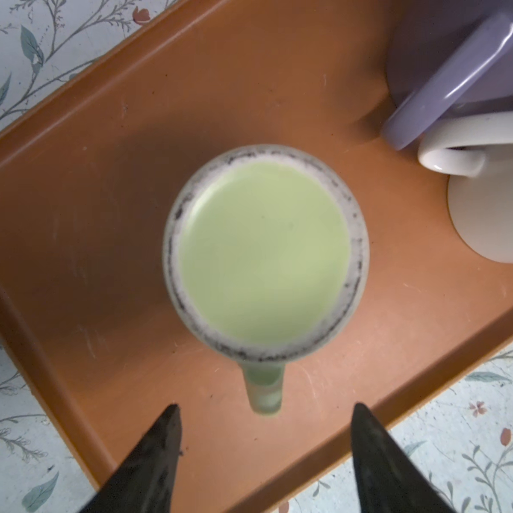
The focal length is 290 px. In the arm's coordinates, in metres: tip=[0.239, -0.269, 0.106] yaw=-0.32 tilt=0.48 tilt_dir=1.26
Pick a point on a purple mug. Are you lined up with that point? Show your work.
Purple mug: at (479, 56)
Spot straight below the gripper: (263, 343)
Offset right in the picture ≈ 0.087 m
Offset up in the picture ≈ 0.126 m
Picture right, in the arm's axes = (cos(yaw), sin(yaw)) = (cos(-0.32), sin(-0.32)) = (0.949, -0.315)
Picture up, in the arm's axes = (-sin(yaw), cos(yaw)) = (0.315, 0.949)
Move = offset right × picture right + offset up × picture up = 0.087 × (0.949, -0.315) + 0.126 × (0.315, 0.949) = (0.122, 0.092) m
Goal = tip + move = (0.239, -0.269) + (0.122, 0.092) = (0.361, -0.177) m
Distance to move = √(0.122² + 0.092²) = 0.153 m
Lined up (within 0.02 m)? 0.153 ≥ 0.02, so no
